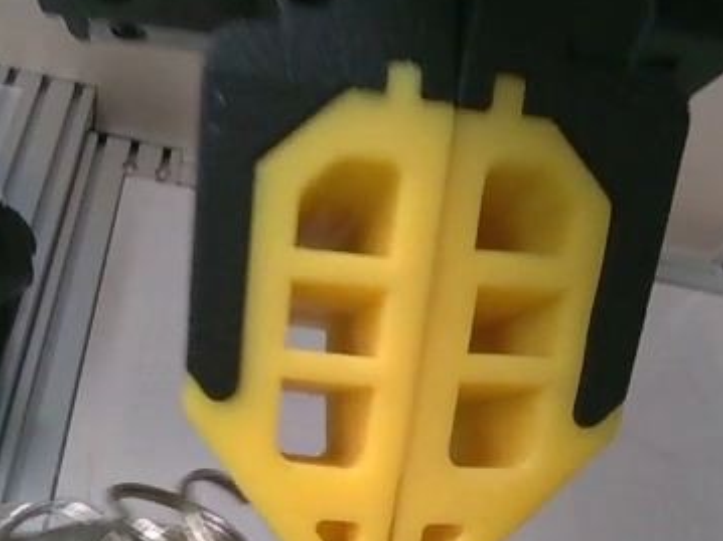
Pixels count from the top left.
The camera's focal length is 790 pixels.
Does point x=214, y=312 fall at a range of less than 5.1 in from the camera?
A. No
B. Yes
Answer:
B
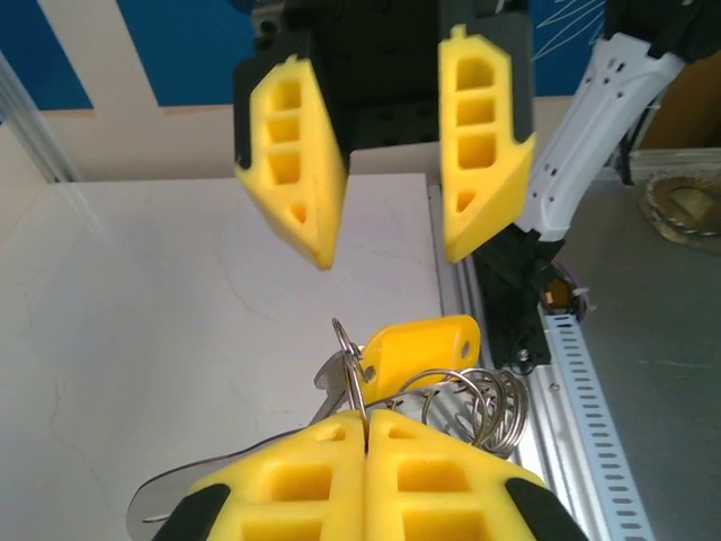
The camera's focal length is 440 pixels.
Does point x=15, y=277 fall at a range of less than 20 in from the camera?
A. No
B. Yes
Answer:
A
